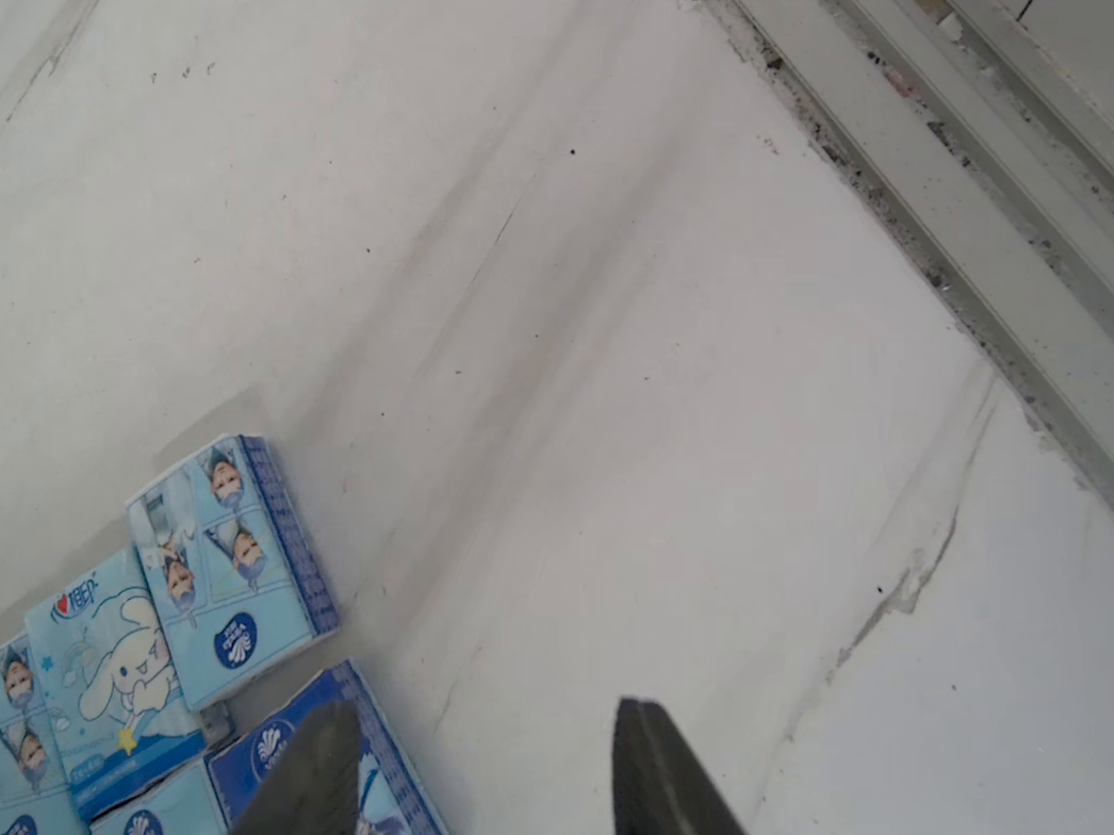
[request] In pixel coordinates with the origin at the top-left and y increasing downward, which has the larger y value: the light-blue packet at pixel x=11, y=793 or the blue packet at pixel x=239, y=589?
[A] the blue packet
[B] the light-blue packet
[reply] [B]
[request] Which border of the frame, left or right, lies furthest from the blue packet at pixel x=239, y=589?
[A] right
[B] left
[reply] [A]
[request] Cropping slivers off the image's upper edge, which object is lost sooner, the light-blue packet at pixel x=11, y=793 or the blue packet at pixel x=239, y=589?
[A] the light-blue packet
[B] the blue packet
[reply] [B]
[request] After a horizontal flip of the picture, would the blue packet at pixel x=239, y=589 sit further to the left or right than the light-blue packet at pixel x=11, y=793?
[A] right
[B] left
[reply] [B]
